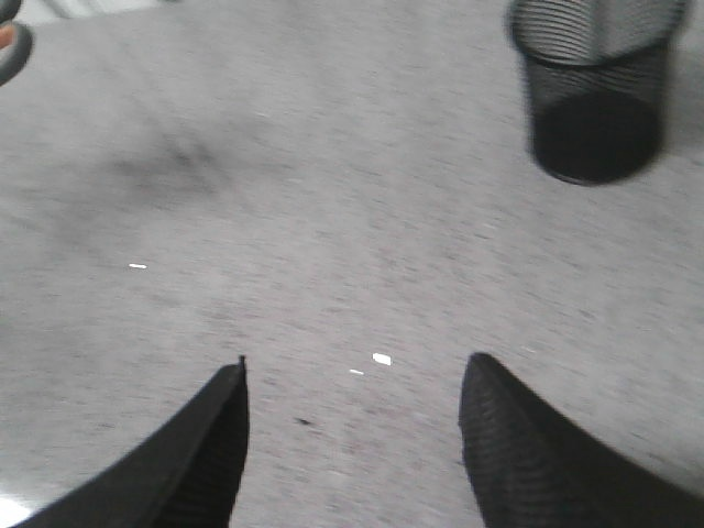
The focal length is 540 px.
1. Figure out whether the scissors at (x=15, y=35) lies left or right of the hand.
left
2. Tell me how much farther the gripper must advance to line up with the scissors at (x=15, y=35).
around 24.0 centimeters
